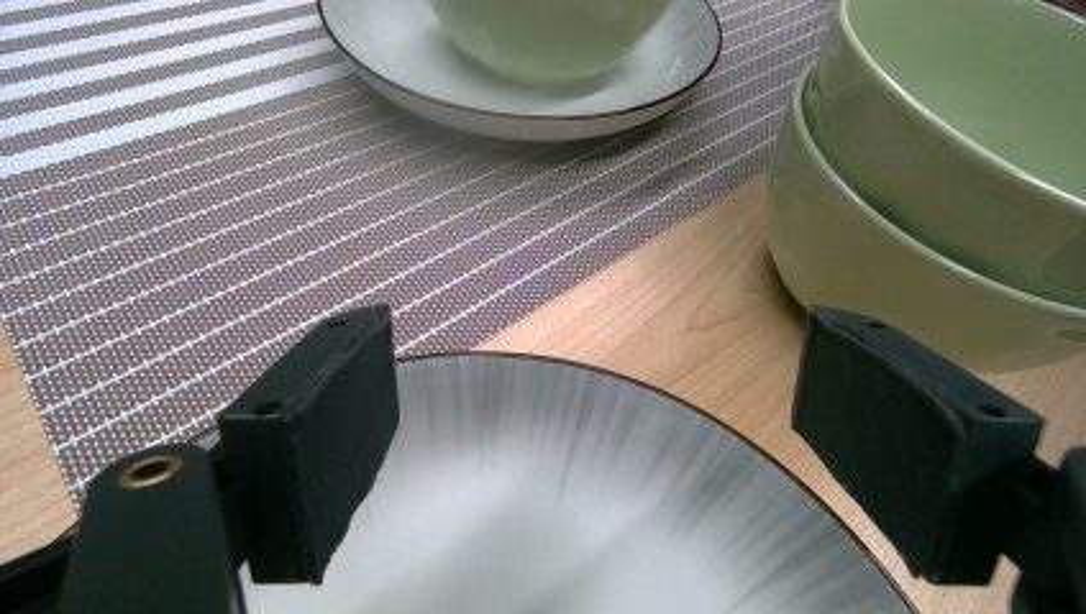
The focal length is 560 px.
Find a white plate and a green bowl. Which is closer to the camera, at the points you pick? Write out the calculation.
White plate: pixel (385, 31), depth ≈ 25.7 cm
Green bowl: pixel (854, 264), depth ≈ 15.2 cm
Depths: 15.2 < 25.7
Closer: green bowl
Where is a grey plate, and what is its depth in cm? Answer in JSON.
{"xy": [572, 497], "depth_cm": 13.6}
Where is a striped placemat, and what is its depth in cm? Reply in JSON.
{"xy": [236, 200], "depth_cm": 20.0}
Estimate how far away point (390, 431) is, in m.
0.095
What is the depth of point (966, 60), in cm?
19.2
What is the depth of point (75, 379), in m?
0.154
